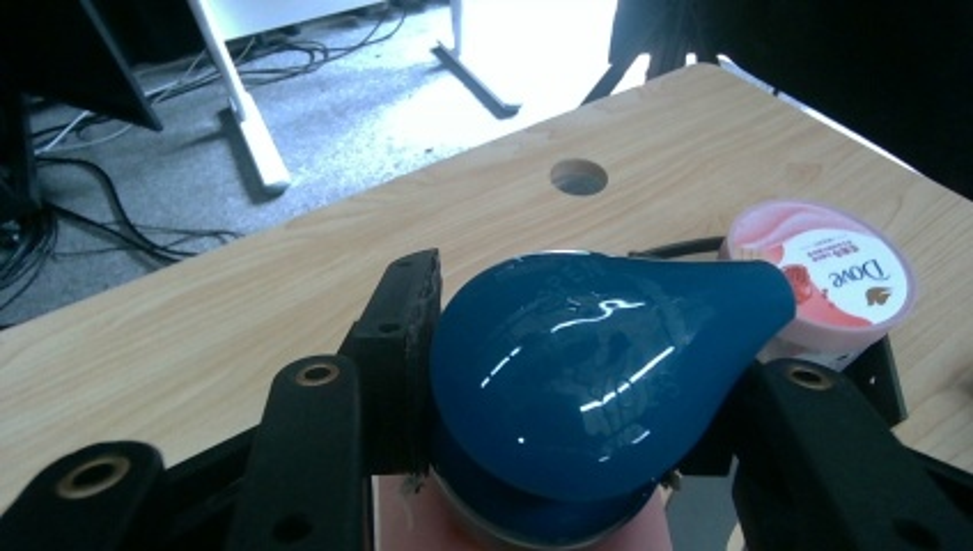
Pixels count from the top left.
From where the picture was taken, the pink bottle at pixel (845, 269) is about 27cm away.
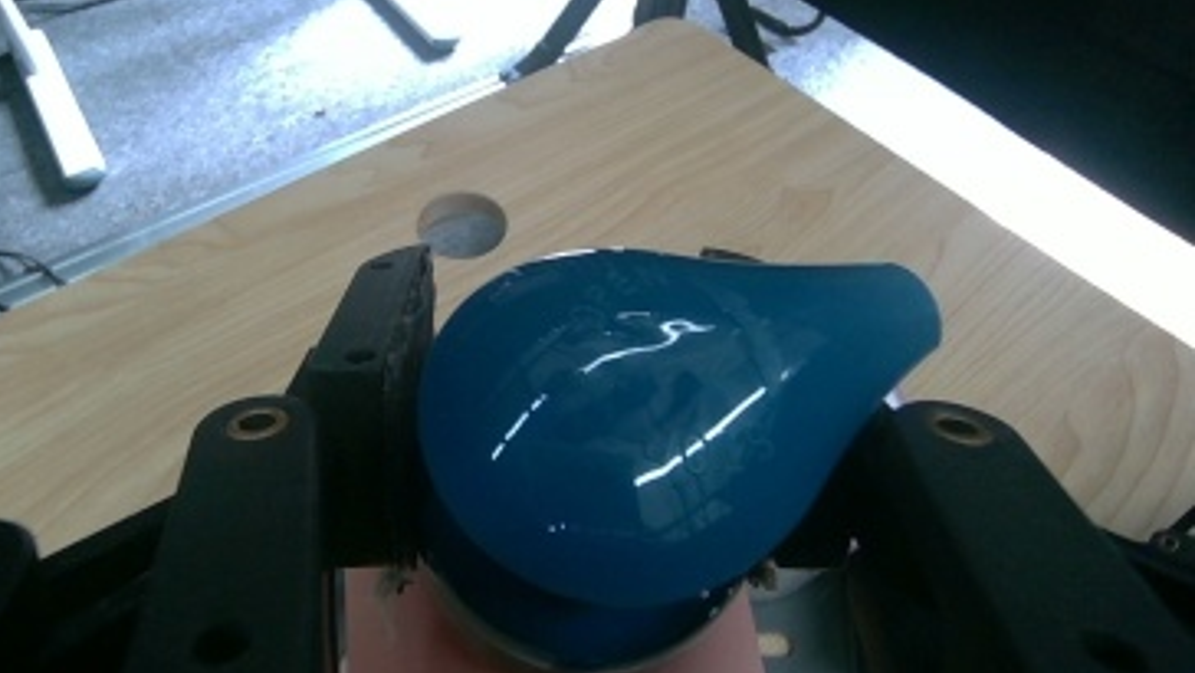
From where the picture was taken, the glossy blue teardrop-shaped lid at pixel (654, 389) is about 7cm away.
